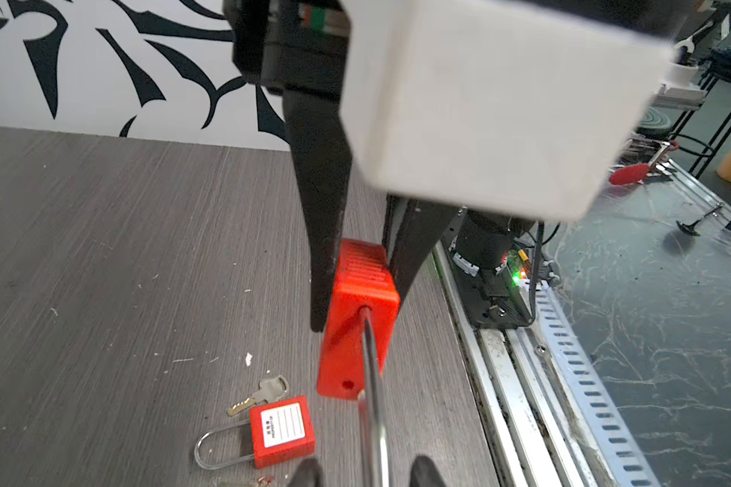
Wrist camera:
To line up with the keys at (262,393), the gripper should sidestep left.
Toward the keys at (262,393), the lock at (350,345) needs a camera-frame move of 8.3 cm left, 8.1 cm down and 20.6 cm forward.
